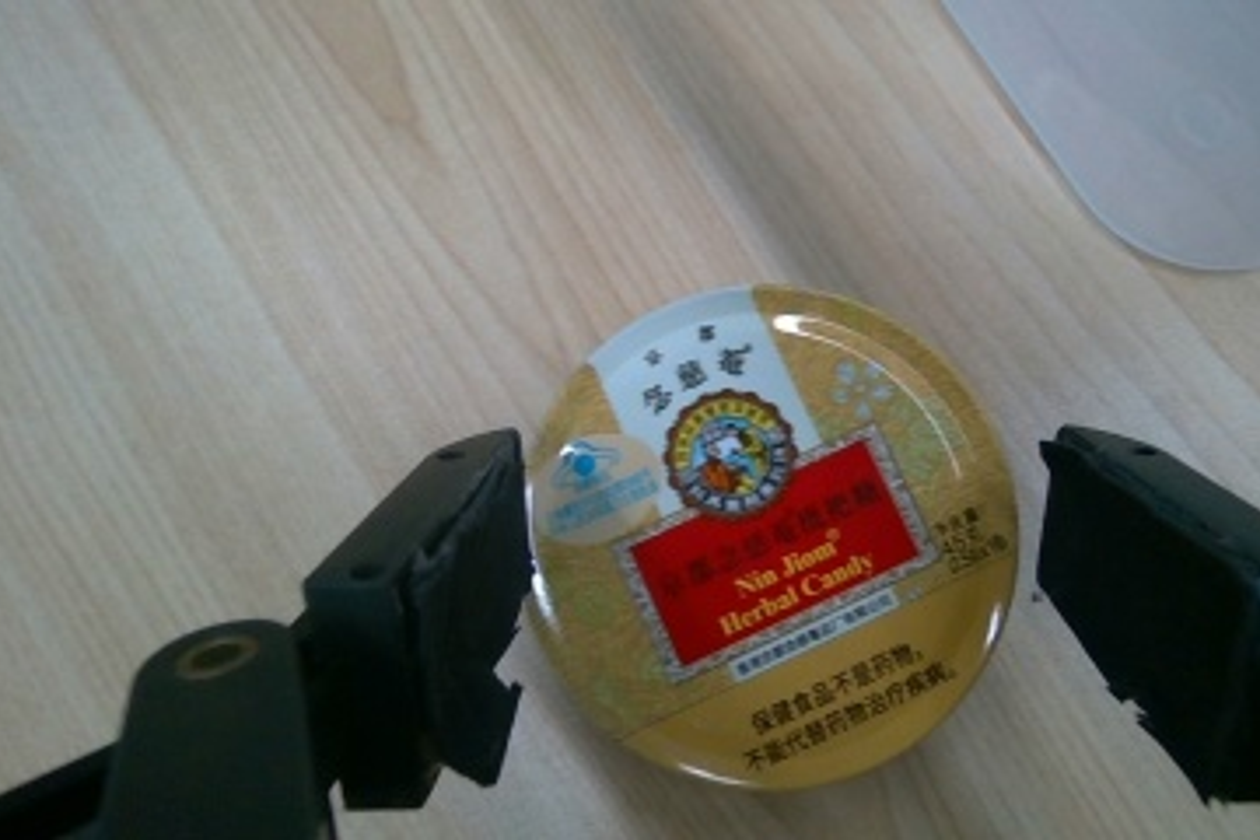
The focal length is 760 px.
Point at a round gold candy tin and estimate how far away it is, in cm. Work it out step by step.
Position in the image: (775, 495)
Edge pixels: (771, 288), (771, 789)
Span in pixels = 789 - 288 = 501 px
True span ≈ 6.8 cm
Distance = focal length × true span / span in pixels = 760 × 6.8 / 501 = 10.3 cm
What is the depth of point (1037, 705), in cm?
12.6
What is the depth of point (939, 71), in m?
0.14
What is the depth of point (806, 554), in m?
0.10
